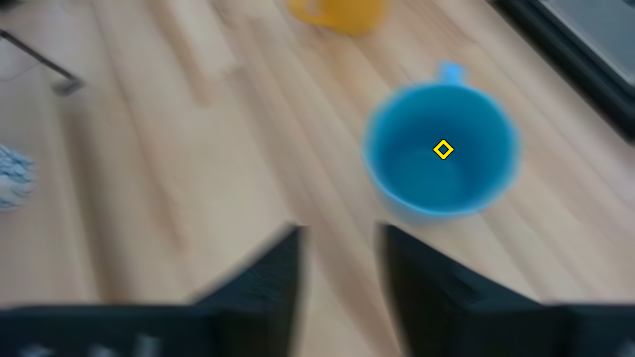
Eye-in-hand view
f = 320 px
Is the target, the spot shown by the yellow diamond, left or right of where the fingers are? Right.
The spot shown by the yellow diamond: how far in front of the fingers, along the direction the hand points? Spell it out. Seventeen centimetres.
